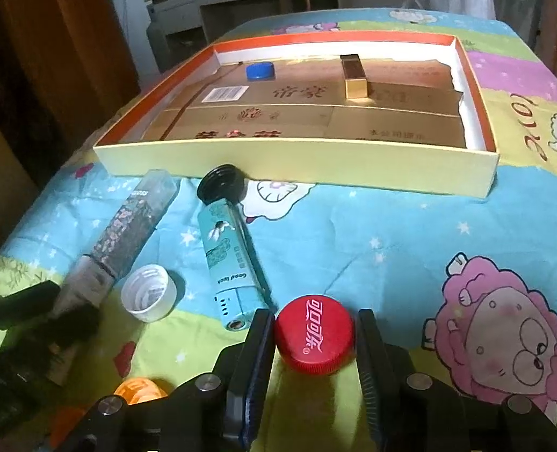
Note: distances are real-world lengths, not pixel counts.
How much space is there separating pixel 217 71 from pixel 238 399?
0.397 meters

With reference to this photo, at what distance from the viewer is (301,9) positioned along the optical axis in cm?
156.2

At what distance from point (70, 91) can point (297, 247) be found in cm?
34.8

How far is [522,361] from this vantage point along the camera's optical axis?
0.339 feet

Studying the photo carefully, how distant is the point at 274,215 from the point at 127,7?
3000 millimetres

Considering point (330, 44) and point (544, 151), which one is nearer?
point (544, 151)

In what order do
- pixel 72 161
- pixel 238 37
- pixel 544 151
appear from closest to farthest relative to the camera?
pixel 544 151
pixel 72 161
pixel 238 37

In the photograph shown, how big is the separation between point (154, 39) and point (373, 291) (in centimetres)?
249.3

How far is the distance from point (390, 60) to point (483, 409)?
0.344 m

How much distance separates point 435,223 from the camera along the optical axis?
16.3 cm

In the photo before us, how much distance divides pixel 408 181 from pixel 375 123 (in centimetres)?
7.4

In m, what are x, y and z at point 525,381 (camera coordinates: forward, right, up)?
(0.098, 0.100, -0.065)

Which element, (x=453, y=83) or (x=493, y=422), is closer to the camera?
(x=493, y=422)

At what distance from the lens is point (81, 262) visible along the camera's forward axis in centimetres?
16.8

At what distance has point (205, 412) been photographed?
0.230 feet

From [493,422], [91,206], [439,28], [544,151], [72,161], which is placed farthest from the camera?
[439,28]

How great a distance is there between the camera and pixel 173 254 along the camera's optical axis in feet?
0.623

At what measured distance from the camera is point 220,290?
0.153 meters

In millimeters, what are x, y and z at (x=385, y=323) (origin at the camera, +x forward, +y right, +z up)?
(133, 45, -42)

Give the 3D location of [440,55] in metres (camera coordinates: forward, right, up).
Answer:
(0.289, 0.167, 0.185)

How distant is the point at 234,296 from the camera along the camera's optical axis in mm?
147

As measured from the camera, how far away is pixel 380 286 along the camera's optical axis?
14.6 cm

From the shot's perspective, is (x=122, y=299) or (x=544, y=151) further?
(x=544, y=151)
